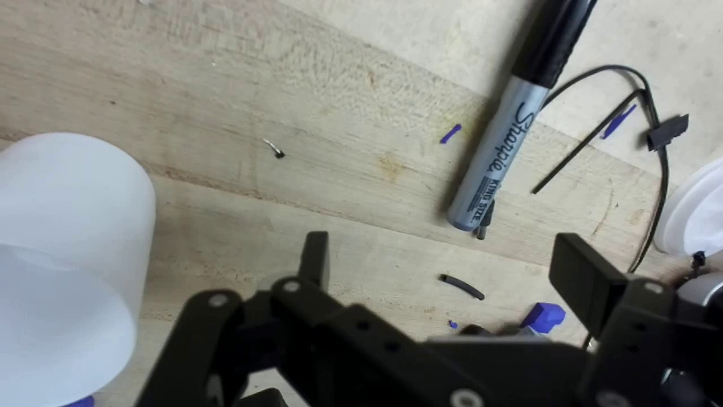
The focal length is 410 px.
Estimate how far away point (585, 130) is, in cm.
25.7
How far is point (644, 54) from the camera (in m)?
0.239
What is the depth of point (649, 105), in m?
0.260
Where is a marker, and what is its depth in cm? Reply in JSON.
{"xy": [561, 20], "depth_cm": 19.6}
